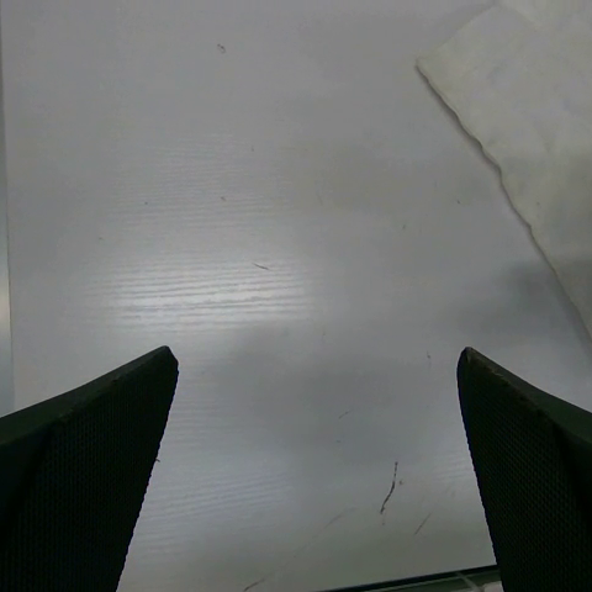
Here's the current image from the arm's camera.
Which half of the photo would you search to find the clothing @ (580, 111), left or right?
Right.
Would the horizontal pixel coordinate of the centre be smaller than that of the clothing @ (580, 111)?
Yes.
